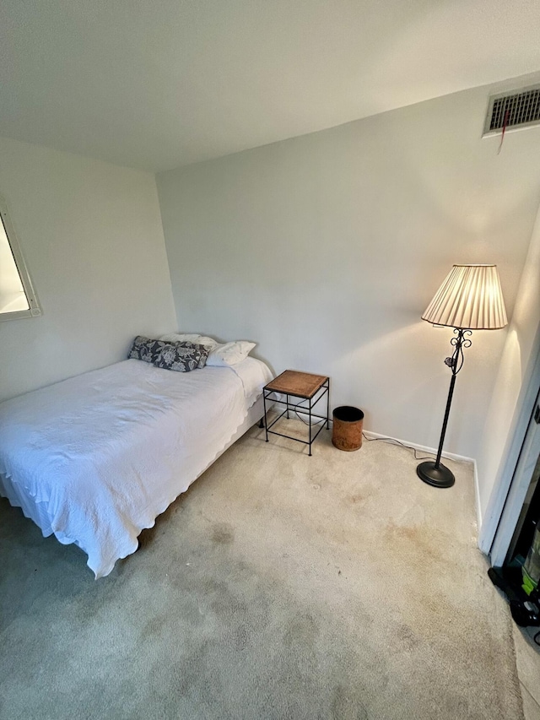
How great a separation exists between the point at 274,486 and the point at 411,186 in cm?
221

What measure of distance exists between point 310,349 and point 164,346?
135cm

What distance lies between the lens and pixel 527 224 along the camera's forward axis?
5.22 ft

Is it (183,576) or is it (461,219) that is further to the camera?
(461,219)

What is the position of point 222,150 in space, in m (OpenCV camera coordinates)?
(-0.39, -1.71, 2.30)

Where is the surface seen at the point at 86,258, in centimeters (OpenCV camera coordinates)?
(-157, -87, 242)

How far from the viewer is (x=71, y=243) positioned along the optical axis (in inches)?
90.7

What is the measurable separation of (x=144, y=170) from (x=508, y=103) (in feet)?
9.17

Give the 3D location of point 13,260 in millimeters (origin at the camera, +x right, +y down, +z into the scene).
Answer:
(-1839, -713, 2021)

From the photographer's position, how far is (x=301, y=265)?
2.35m

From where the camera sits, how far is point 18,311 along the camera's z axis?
207 cm

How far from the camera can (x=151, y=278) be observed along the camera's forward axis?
116 inches

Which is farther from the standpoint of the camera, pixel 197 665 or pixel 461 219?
pixel 461 219

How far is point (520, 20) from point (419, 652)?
2.52m

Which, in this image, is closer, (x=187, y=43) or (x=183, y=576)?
(x=187, y=43)

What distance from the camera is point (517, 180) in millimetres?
1572

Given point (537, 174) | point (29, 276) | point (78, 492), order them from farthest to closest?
point (29, 276), point (537, 174), point (78, 492)

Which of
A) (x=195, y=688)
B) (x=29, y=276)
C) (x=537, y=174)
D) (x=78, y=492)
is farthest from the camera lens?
(x=29, y=276)

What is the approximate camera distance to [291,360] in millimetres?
2662

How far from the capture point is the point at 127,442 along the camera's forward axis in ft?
5.01

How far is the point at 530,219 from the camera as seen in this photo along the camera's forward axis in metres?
1.58

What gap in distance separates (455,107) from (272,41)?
1143 mm

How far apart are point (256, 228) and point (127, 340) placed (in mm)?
1668
